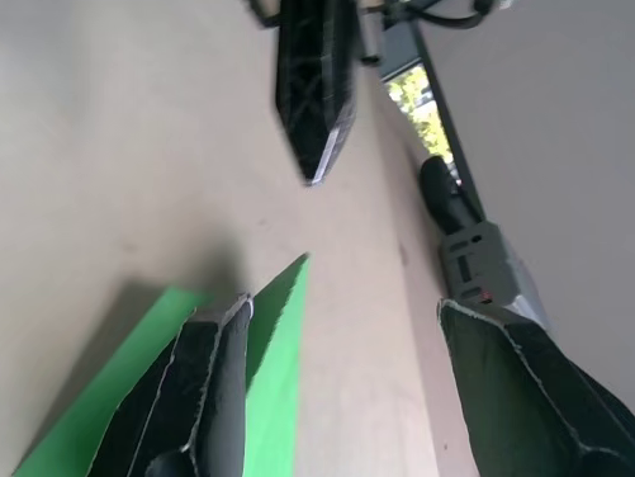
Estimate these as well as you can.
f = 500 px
pixel (5, 14) further than 0.08 meters from cam
Answer yes or no.
yes
pixel (156, 234) further than 0.092 meters from cam
Answer yes or no.
yes
pixel (65, 151) further than 0.1 meters from cam
Answer yes or no.
yes
pixel (226, 270) further than 0.17 meters from cam
Answer yes or no.
yes
pixel (321, 86) further than 0.1 meters from cam
Answer yes or no.
yes
pixel (88, 275) further than 0.097 meters from cam
Answer yes or no.
yes
Estimate how far from the lens pixel (18, 69) is. [m] Tell me briefly.
Depth: 0.17 meters.
From pixel (156, 234), how far is pixel (88, 275) (m)? Answer in a sentence.
It's about 0.04 meters.
